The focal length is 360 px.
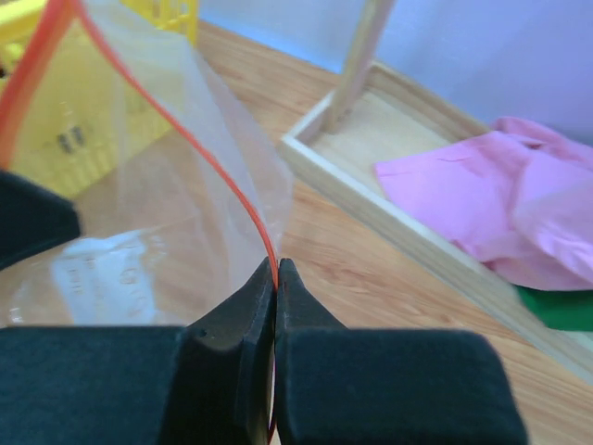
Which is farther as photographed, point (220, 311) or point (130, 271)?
point (130, 271)

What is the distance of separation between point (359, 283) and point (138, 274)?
0.832ft

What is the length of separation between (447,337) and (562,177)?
0.560 m

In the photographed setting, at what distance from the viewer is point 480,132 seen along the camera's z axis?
527 mm

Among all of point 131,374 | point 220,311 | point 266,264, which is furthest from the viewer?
point 266,264

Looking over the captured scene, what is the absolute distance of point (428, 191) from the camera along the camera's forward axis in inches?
19.77

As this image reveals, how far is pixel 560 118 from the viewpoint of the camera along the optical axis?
0.548m

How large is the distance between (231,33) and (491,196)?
0.494 metres

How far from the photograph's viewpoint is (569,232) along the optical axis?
0.804ft

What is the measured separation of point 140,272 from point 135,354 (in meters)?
0.408

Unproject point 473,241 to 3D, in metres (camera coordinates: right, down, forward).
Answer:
(0.233, 0.028, 0.465)

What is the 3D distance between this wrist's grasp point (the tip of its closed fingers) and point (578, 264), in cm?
22.4

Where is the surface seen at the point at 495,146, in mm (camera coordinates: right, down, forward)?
(291, -106, 517)

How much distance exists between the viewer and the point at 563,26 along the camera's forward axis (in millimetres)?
456

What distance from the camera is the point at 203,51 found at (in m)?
0.582

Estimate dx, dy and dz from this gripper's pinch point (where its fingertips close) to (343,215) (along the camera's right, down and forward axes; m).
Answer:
(0.071, -0.025, 0.323)

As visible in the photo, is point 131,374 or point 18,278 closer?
point 131,374

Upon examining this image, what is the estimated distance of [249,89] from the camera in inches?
21.92

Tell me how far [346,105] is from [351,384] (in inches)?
19.75

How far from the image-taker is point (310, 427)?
28 millimetres

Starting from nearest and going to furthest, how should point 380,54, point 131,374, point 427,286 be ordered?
point 131,374 → point 427,286 → point 380,54

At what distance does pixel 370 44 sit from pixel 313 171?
15.9cm

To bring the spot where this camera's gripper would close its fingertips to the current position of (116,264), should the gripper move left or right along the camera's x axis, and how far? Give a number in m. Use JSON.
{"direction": "left", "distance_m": 0.194}

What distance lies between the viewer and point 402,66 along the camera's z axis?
1.896 feet

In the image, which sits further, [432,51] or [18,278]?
[432,51]

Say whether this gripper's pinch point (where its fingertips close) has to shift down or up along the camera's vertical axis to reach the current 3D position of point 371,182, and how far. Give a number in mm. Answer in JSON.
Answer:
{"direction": "up", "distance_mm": 72}

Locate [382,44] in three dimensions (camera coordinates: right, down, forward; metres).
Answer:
(0.139, -0.276, 0.562)
